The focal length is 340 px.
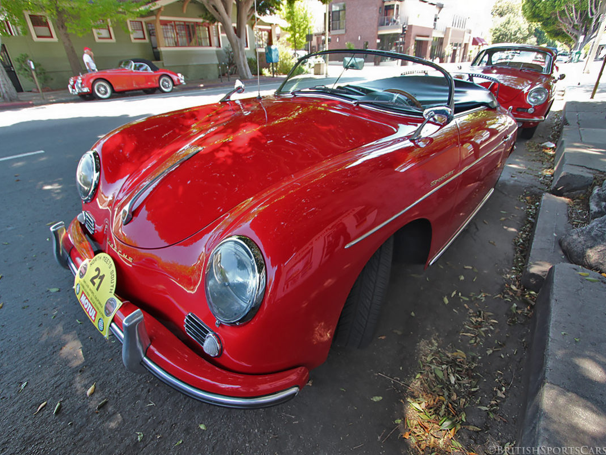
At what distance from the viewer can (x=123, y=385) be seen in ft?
5.55

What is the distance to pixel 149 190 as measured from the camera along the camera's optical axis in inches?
66.7

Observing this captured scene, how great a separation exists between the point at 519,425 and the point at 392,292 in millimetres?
1052

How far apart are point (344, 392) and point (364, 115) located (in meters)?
1.71

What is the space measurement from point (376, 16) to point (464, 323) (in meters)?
45.3

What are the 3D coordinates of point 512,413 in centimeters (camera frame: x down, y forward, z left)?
(90, 166, -101)

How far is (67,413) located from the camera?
156cm

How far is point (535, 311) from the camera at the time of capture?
2.18 metres

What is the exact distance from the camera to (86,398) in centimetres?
162

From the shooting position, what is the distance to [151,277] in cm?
146

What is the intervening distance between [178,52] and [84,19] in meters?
6.32

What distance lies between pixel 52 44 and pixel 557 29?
49.8 meters

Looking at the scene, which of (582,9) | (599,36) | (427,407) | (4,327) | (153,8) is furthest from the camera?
(582,9)

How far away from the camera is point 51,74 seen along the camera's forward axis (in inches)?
581

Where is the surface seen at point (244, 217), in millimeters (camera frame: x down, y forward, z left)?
(-39, 1336, 232)

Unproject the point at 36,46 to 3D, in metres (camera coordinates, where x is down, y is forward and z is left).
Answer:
(-7.81, 14.30, 11.56)

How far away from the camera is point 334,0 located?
135ft

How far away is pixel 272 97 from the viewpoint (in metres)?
3.04

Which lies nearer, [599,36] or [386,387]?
[386,387]

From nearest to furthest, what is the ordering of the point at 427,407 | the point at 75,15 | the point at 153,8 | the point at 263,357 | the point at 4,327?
the point at 263,357 < the point at 427,407 < the point at 4,327 < the point at 75,15 < the point at 153,8

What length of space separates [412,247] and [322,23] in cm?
5131

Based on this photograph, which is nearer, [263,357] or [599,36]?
[263,357]
